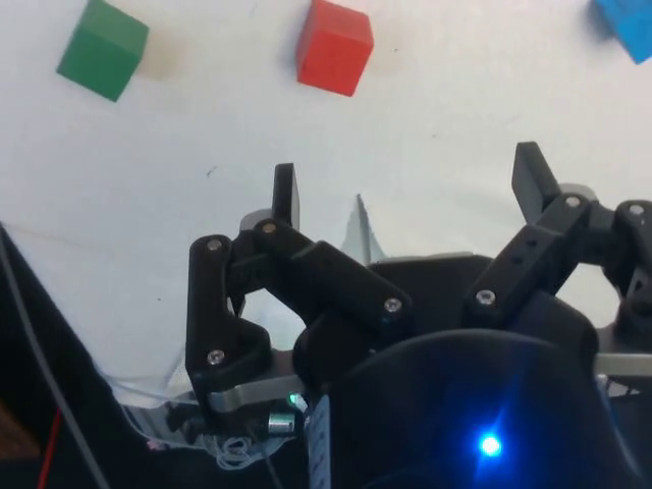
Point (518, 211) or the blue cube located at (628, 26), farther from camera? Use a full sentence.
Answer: Of point (518, 211) and the blue cube located at (628, 26), the more distant from the viewpoint is point (518, 211).
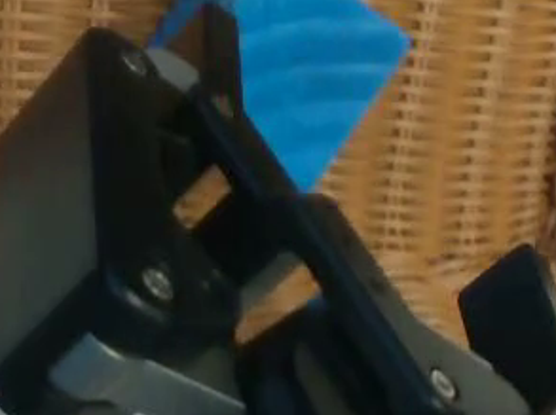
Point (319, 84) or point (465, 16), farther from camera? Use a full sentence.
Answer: Of point (319, 84) and point (465, 16), the more distant from the viewpoint is point (465, 16).
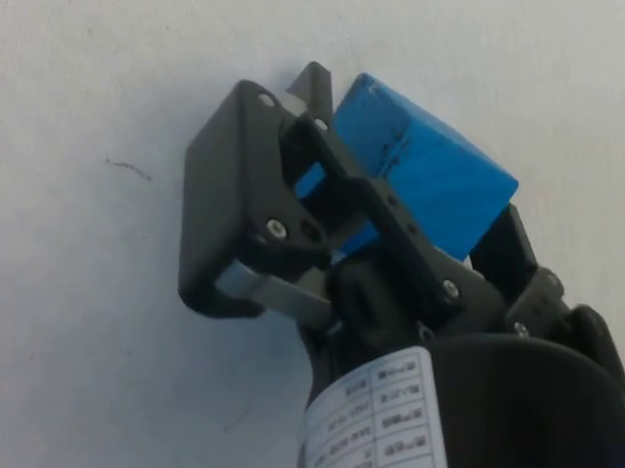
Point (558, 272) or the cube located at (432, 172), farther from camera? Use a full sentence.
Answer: Of point (558, 272) and the cube located at (432, 172), the more distant from the viewpoint is point (558, 272).
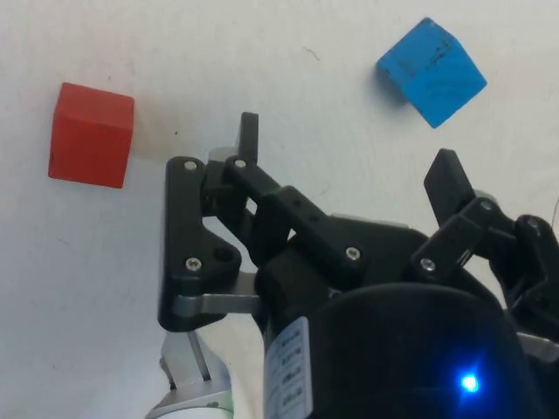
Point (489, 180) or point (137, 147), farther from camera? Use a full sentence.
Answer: Of point (489, 180) and point (137, 147), the more distant from the viewpoint is point (489, 180).
